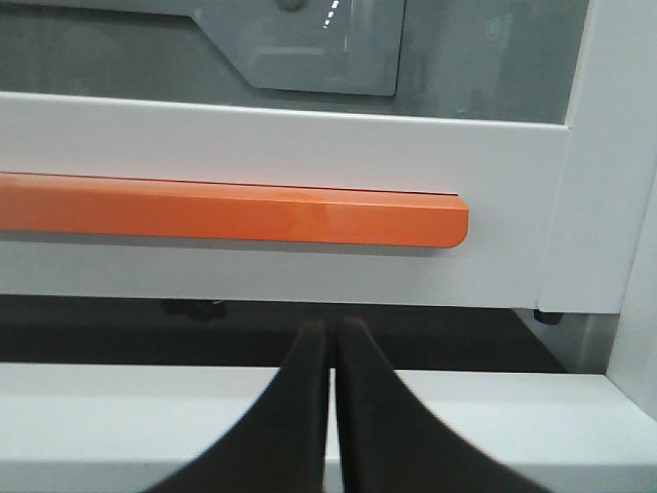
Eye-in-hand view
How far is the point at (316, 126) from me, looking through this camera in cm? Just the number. 24.6
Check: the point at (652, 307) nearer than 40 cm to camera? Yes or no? yes
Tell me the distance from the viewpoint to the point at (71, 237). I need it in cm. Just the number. 25.2
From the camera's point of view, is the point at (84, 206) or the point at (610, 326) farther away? point at (610, 326)
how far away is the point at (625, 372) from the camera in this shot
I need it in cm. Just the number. 27.8
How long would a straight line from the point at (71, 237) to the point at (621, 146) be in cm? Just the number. 27.5
